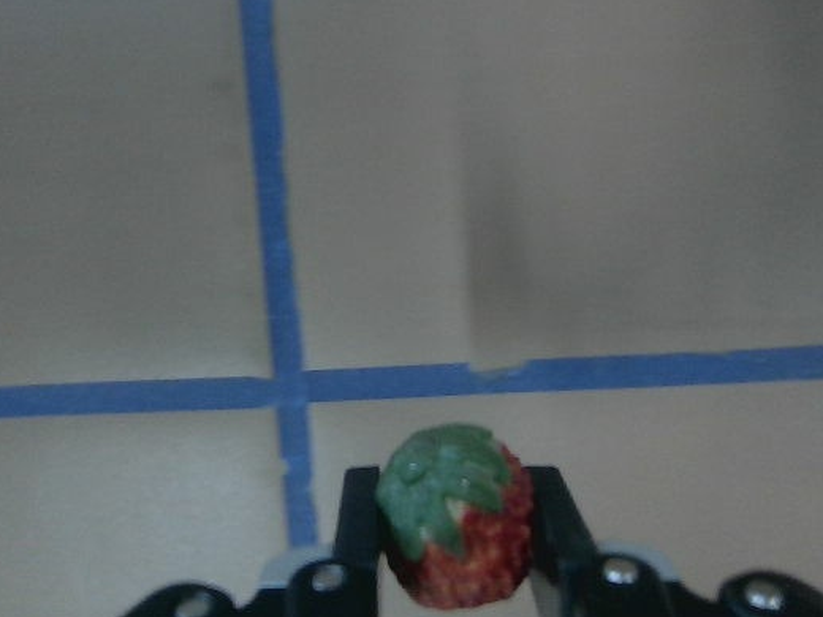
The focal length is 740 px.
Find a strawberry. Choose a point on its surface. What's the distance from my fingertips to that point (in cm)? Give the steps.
Where the fingertips would meet: pixel (451, 513), depth ≈ 16.0 cm
Strawberry: pixel (455, 500), depth ≈ 12.7 cm
Ahead = object depth − fingertip depth = 12.7 − 16.0 = -3.3 cm
Right of the fingertips ≈ -0.2 cm
Down from the fingertips ≈ -1.4 cm
Straight-line distance = √(ahead² + right² + down²) = √((-3.3)² + (-0.2)² + (-1.4)²) = 3.6 cm
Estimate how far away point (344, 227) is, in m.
0.214
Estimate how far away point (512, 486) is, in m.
0.133
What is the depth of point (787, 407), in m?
0.211
